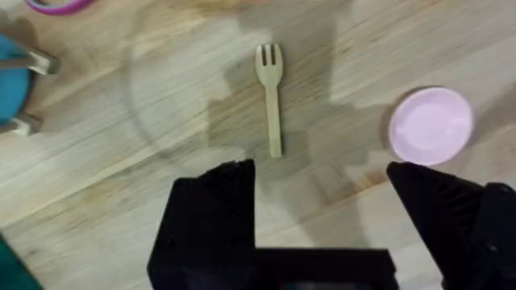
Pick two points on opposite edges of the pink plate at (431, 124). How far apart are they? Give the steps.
Physical size ~ 8.6 cm
Edge pixels: (388, 126), (473, 126)
Size in pixels = 473 - 388 = 85 px
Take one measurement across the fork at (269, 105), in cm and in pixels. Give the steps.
Physical size ~ 10.6 cm
Edge pixels: (269, 43), (269, 150)
Size in pixels = 150 - 43 = 107 px
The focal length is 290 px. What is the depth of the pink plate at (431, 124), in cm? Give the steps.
Depth = focal length * physical size / size in pixels = 290 * 8.6 / 85 = 29.3 cm
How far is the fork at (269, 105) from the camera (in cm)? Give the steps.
Depth = focal length * physical size / size in pixels = 290 * 10.6 / 107 = 28.7 cm
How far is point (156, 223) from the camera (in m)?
0.337
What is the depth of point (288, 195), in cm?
32.5
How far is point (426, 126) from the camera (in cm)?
29.3
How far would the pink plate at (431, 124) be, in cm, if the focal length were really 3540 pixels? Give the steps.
Depth = focal length * physical size / size in pixels = 3540 * 8.6 / 85 = 358.2 cm
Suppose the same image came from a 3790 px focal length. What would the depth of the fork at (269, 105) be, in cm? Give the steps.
Depth = focal length * physical size / size in pixels = 3790 * 10.6 / 107 = 375.5 cm
